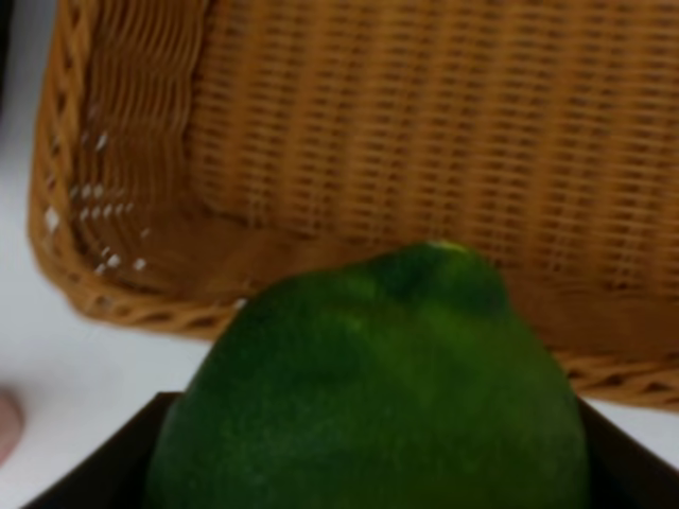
Now find how far the spot at 472,101 is from the spot at 84,422.
a. 9.9 centimetres b. 19.9 centimetres
-> b
please estimate depth for the spot at 84,422
a. 5.4 centimetres b. 10.4 centimetres c. 1.4 centimetres d. 2.8 centimetres
-> b
How far does the spot at 143,391 sit from the spot at 655,286?
a. 39.6 centimetres b. 21.0 centimetres c. 74.9 centimetres
-> b
How far into the scene is the spot at 143,391, counting from the camera?
a. 9.6 centimetres b. 18.9 centimetres c. 13.5 centimetres d. 26.5 centimetres
-> d
closer to camera: the spot at 144,304 or the spot at 360,104?
a. the spot at 144,304 b. the spot at 360,104
-> a
Is the spot at 655,286 less than 20 centimetres from the camera?
a. No b. Yes
-> a
distance from camera to the spot at 642,317?
a. 2.4 centimetres b. 23.7 centimetres c. 11.0 centimetres d. 5.1 centimetres
-> b
